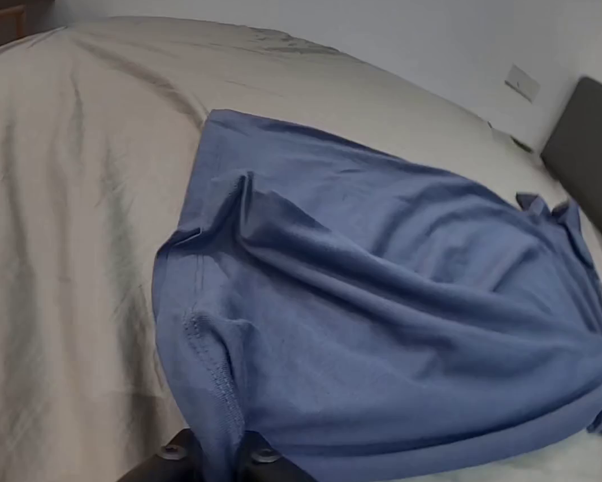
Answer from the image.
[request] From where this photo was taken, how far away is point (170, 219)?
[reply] 19.1 cm
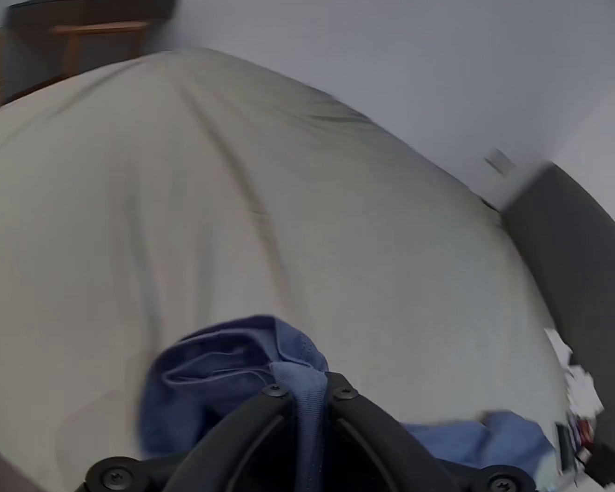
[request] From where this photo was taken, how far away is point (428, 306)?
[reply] 46.8 cm
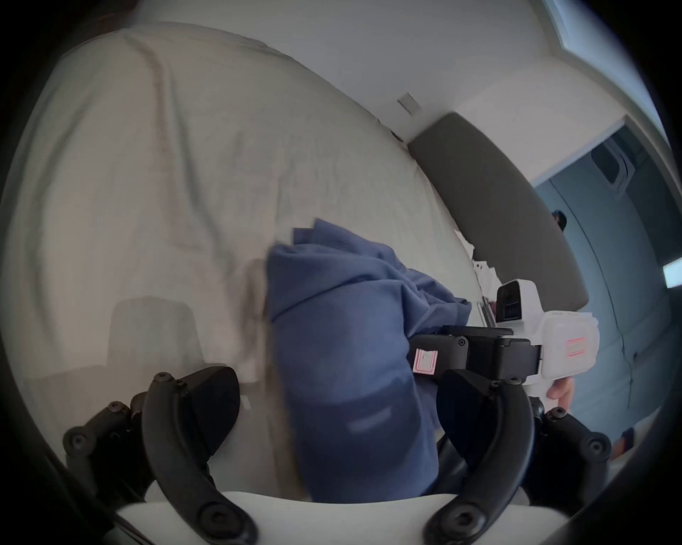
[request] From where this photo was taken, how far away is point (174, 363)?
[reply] 6.7 cm
